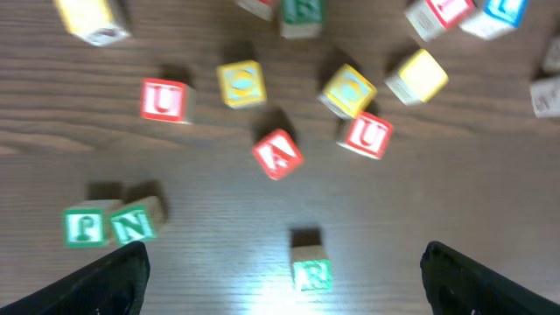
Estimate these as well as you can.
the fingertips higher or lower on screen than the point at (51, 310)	higher
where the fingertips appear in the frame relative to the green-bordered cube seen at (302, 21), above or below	below
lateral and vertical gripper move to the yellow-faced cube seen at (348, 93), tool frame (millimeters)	52 to the right; 20 up
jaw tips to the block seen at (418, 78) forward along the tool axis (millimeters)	158
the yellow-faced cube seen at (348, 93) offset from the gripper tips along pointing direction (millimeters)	150
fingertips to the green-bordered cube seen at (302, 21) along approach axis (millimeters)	168
